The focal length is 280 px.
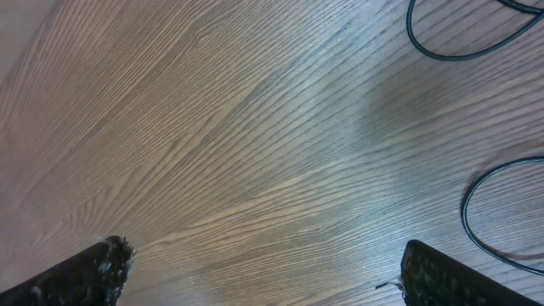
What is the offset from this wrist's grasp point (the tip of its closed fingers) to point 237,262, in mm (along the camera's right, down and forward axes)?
(-48, 133, 324)

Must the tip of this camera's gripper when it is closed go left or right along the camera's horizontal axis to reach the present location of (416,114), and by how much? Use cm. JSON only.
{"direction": "right", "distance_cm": 14.6}

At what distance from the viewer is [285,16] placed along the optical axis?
0.287 meters

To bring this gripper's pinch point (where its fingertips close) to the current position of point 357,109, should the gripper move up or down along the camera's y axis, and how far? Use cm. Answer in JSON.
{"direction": "up", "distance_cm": 8.0}

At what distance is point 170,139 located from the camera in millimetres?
391

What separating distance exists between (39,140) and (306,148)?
0.496m

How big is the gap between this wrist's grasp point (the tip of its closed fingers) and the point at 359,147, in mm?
233

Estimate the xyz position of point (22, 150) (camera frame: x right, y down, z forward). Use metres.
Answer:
(-0.477, -0.003, 0.528)

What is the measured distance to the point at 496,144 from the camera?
0.256m

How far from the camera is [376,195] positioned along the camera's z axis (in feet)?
1.023

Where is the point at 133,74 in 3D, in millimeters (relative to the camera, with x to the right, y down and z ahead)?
(-187, -107, 379)

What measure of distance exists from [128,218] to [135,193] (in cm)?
6.0

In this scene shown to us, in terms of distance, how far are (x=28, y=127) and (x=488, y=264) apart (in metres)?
0.724

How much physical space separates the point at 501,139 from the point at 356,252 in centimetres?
19.6

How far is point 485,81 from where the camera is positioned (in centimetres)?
24.5

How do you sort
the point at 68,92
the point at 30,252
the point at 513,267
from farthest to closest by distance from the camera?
the point at 30,252
the point at 68,92
the point at 513,267

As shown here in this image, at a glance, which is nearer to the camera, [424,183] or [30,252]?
[424,183]

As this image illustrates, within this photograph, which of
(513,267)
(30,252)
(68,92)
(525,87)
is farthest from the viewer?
(30,252)

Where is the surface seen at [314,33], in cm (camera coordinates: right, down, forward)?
(4.6, -12.1, 28.3)

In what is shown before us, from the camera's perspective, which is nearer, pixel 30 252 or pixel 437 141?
pixel 437 141

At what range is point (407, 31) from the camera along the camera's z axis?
25.3 centimetres

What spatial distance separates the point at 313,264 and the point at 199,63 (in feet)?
0.987

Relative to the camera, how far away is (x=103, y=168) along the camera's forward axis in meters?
0.461

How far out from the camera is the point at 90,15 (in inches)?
14.72

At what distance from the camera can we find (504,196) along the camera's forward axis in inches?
10.52

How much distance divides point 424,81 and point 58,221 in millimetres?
687
